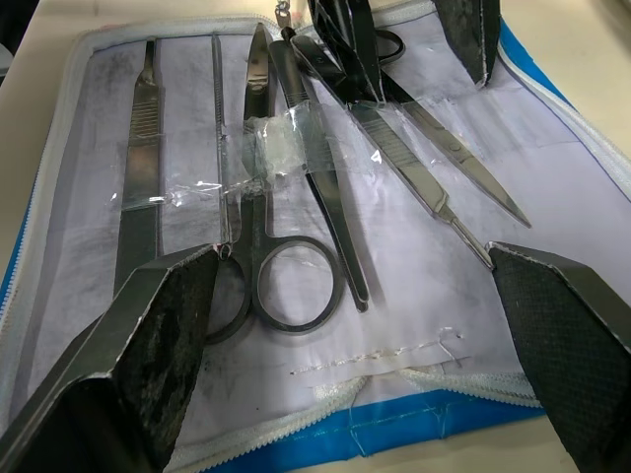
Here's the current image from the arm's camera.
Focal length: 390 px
Comparing the surface at x=613, y=64 with the surface at x=371, y=374, the object at greater depth is the surface at x=613, y=64.
The surface at x=385, y=372 lies at roughly eighty-six millimetres from the camera.
The additional distance from the camera to the surface at x=423, y=52, beyond the surface at x=527, y=390, is sixty-five millimetres.
The camera is separated from the surface at x=225, y=371 by eighty-seven millimetres.
Measured from the camera, the surface at x=381, y=128 is one hundred twenty-two millimetres away.
The real-world distance between the surface at x=381, y=128 and the surface at x=225, y=371 is approximately eighty-three millimetres.
